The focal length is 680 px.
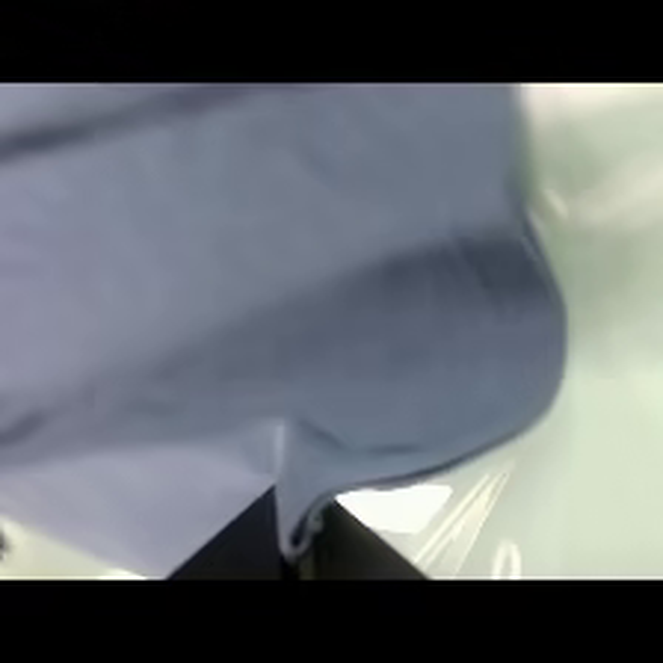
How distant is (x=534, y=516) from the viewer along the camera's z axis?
20.4 cm

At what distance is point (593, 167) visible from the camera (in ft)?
0.498

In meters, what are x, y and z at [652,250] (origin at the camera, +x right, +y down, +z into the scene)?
(0.080, -0.026, 0.150)

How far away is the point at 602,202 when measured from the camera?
0.504ft

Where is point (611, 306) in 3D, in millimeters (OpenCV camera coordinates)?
(77, -15, 163)

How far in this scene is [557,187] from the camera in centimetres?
16.1

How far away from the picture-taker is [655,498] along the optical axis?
176 millimetres

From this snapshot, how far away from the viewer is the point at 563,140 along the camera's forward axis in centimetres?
15.4

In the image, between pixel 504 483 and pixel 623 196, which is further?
pixel 504 483

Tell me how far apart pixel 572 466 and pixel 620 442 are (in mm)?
16

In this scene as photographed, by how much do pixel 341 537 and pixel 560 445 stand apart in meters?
0.076

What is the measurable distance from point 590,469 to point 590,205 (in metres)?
0.072

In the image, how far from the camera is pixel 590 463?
0.606 feet

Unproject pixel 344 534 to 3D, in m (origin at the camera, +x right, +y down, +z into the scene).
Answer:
(0.013, 0.037, 0.152)

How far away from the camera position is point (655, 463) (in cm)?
17.2

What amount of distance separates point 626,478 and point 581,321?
0.045 meters

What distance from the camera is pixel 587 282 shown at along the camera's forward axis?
0.164 metres
